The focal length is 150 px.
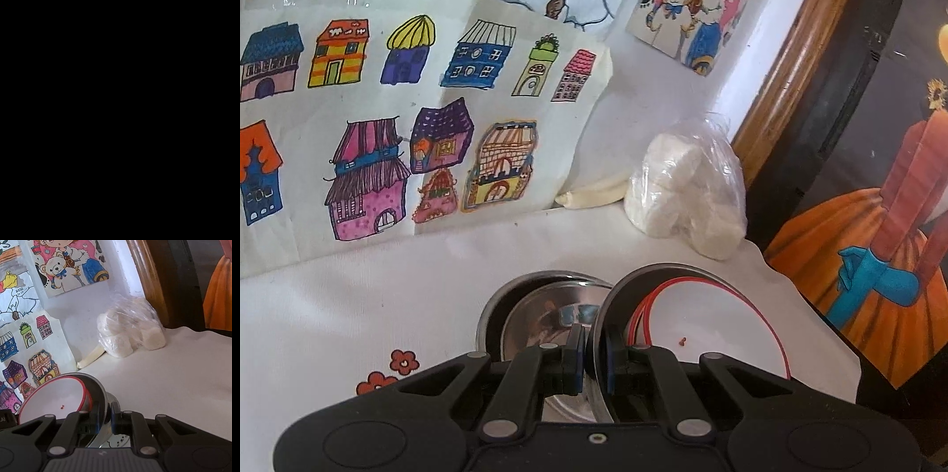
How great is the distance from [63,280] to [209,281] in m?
0.59

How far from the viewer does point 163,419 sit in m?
0.08

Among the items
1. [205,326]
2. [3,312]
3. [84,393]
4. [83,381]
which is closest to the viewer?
[84,393]

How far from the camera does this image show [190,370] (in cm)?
32.7

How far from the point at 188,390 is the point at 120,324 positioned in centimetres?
25.4

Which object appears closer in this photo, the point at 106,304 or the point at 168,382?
the point at 168,382

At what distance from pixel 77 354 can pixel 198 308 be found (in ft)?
1.94

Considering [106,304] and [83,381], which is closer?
[83,381]

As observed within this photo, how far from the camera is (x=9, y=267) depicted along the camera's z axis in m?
0.28

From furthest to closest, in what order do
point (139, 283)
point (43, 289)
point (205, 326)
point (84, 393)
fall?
point (205, 326)
point (139, 283)
point (43, 289)
point (84, 393)

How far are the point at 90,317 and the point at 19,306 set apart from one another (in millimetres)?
230

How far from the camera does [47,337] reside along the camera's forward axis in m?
0.39

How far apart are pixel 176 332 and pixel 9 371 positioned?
1.719ft

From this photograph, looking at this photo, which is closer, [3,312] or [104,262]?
[3,312]

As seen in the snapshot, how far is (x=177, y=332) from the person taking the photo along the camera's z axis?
495 mm

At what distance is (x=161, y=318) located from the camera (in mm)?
579

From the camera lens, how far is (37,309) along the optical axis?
0.36 metres

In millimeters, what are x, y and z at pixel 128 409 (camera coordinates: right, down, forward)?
(25, 101, 282)

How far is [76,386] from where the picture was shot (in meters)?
0.15

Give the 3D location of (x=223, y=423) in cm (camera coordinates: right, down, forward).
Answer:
(17.5, 10.1, 18.5)

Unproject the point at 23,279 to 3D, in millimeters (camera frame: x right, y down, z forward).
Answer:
(-235, -207, 316)

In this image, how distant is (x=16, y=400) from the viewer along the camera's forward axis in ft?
1.12

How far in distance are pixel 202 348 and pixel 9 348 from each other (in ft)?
1.68
